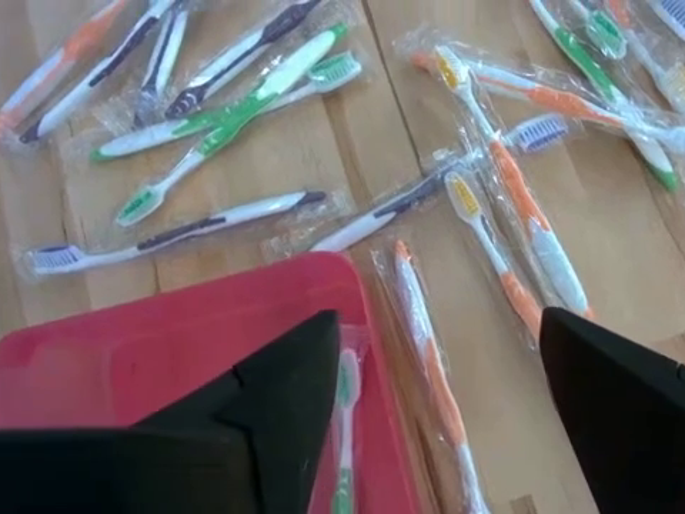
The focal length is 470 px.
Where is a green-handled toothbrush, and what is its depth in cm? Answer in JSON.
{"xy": [284, 77], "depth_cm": 28.2}
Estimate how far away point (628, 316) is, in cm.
26.0
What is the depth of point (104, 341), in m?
0.282
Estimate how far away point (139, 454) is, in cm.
3.8
